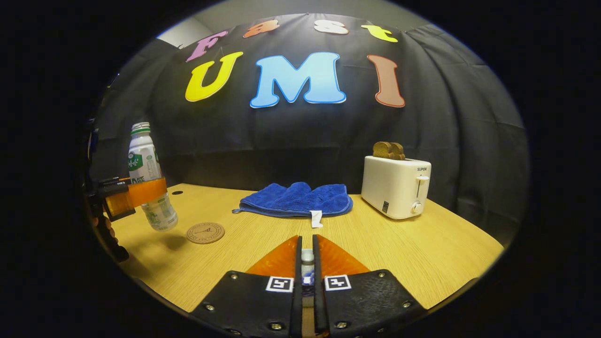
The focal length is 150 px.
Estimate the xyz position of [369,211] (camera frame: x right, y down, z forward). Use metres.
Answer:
(0.165, 0.105, 0.328)

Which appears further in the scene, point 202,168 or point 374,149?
point 202,168

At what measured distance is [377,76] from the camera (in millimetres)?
414

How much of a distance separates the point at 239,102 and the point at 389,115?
542 mm

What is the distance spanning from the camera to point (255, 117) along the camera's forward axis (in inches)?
18.34

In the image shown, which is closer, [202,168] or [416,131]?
[416,131]

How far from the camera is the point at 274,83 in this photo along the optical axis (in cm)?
43.9

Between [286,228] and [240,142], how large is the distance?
37.9 centimetres

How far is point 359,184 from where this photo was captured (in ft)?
1.581

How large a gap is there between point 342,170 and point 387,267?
37.9 centimetres

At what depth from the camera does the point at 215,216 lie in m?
0.288

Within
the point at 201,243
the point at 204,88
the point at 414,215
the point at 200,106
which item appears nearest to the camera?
the point at 201,243

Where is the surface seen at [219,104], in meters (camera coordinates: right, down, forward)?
(-0.317, -0.297, 0.463)

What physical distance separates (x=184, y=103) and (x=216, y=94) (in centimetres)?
19.8

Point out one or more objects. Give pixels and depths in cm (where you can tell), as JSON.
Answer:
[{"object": "lid knob", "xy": [307, 257]}, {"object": "table", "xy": [422, 253]}, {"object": "coaster", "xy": [204, 233], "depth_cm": 21.0}, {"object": "toaster", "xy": [396, 186], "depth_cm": 25.5}]

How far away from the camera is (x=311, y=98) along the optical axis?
0.442 meters

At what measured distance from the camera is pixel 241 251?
17.8cm

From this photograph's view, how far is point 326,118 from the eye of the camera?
17.80 inches
